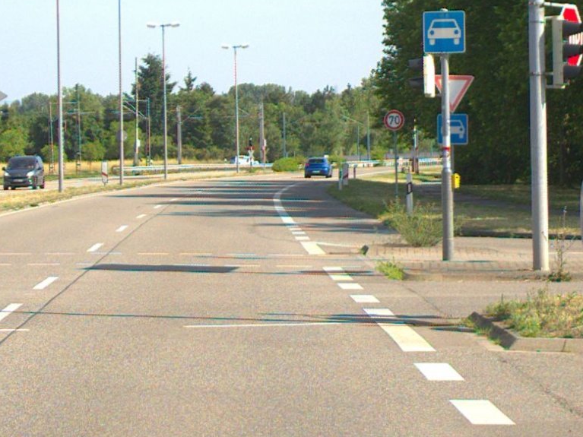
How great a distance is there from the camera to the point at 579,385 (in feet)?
58.0

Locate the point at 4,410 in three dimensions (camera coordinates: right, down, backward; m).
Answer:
(-1.72, 1.14, -15.58)

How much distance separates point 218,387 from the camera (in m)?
17.3

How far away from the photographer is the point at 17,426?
576 inches

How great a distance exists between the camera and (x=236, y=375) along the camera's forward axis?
59.8 ft

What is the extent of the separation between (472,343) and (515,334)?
0.61 m

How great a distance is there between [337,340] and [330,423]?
6354 mm

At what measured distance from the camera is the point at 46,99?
71.2m

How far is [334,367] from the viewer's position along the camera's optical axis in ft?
62.3

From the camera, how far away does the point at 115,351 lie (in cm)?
2016

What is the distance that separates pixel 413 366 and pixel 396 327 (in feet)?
12.6

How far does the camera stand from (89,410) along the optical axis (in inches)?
613

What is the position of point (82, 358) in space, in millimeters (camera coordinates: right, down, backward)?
(-1557, 1035, -19365)

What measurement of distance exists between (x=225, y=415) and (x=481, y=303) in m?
11.6

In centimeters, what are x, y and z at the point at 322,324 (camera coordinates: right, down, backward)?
(28, 94, -2336)

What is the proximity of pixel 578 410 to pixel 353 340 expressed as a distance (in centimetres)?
550

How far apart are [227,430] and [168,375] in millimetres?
3679

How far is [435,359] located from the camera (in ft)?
64.6
